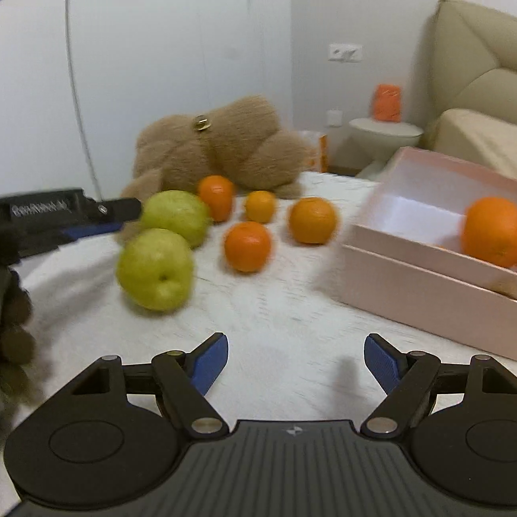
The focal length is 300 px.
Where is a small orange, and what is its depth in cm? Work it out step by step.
Location: (247, 241)
Opposite edges: (247, 221), (247, 272)
Span in pixels = 272 - 221 = 51 px
True span ≈ 4.1 cm
Depth = focal length × true span / span in pixels = 300 × 4.1 / 51 = 24.1 cm
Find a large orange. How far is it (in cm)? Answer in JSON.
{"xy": [495, 234], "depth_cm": 19.9}
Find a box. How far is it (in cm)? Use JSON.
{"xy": [400, 277], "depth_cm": 17.8}
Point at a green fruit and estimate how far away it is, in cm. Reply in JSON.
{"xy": [155, 268], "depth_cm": 18.3}
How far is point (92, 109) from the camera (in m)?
0.443
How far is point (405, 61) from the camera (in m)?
1.136
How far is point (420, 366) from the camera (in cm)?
8.2
